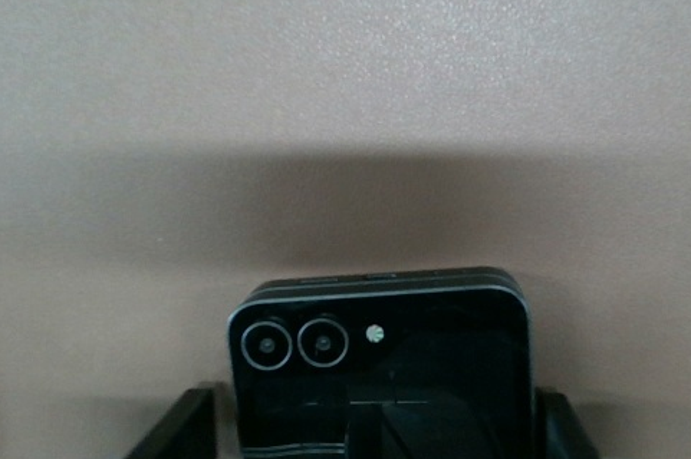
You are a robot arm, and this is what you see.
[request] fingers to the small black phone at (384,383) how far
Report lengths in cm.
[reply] 3.9cm
